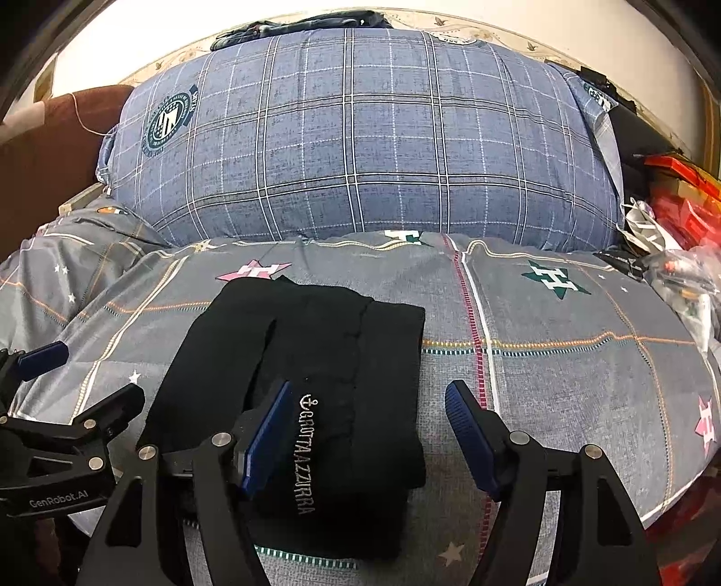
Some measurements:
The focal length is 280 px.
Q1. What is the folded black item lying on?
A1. A grey fabric cover with stars

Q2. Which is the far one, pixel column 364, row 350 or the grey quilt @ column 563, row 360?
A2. grey quilt @ column 563, row 360

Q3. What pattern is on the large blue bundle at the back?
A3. Checked, with dark and white lines

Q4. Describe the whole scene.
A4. A folded black cloth item with white lettering lies on a grey cover decorated with stars and coloured lines. Behind it is a large blue checked bundle, with a brown object on the left and plastic bags on the right. Black gripper jaws with blue pads reach in from the bottom and left edges.

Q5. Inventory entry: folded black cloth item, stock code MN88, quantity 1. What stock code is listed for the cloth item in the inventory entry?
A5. MN88

